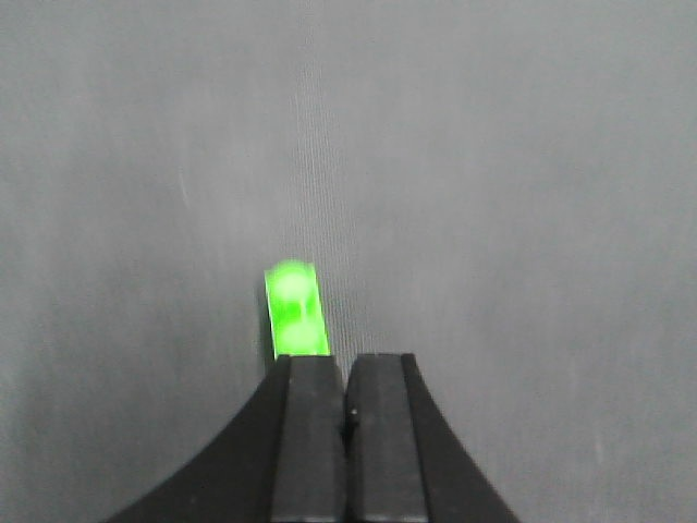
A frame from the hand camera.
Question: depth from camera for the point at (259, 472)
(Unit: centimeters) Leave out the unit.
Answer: 7.7

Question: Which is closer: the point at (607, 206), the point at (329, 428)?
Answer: point at (329, 428)

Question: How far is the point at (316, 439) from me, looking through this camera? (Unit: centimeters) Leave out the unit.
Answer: 8.5

